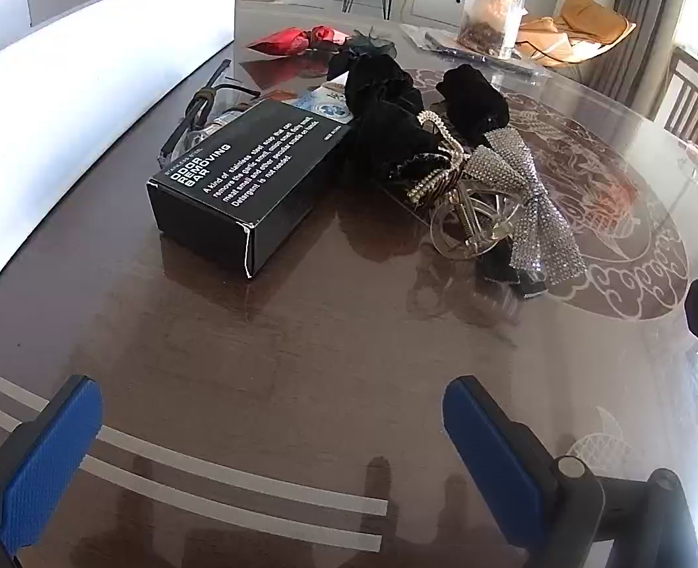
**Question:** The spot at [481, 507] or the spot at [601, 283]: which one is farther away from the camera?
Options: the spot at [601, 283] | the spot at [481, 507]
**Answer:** the spot at [601, 283]

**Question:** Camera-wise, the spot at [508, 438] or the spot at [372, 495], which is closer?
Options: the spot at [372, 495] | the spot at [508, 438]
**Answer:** the spot at [508, 438]

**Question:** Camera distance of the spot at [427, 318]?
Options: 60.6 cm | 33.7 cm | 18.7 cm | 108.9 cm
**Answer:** 18.7 cm

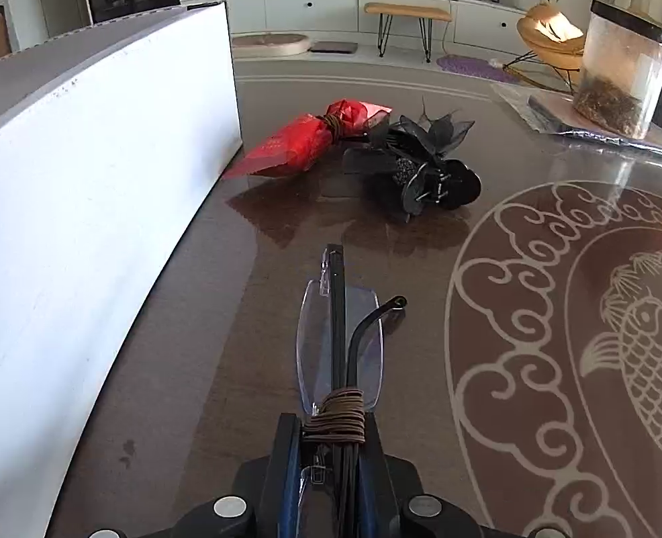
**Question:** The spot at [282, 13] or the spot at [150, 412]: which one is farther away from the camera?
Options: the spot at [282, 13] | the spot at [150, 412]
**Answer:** the spot at [282, 13]

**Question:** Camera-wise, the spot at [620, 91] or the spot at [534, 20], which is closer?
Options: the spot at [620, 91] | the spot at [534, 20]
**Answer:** the spot at [620, 91]

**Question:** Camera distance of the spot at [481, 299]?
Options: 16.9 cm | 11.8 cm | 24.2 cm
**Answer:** 16.9 cm

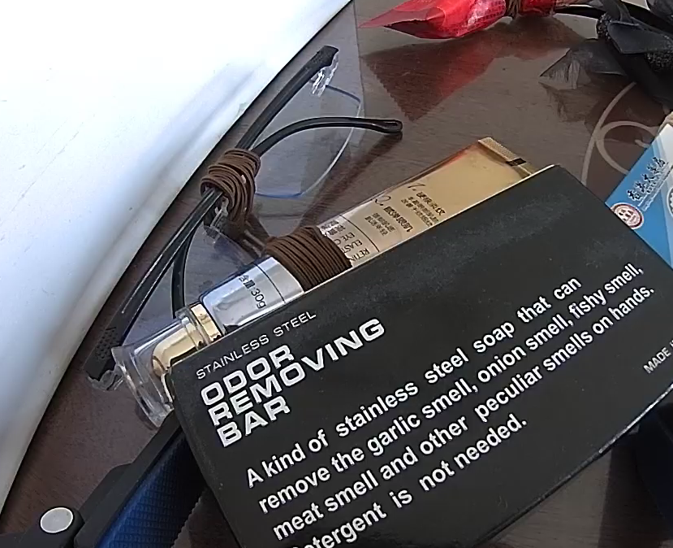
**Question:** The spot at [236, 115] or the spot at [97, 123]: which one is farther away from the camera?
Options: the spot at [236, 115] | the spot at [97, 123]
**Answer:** the spot at [236, 115]

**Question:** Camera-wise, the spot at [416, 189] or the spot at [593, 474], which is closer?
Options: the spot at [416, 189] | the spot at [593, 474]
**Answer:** the spot at [593, 474]

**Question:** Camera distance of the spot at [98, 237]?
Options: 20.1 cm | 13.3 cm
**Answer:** 13.3 cm

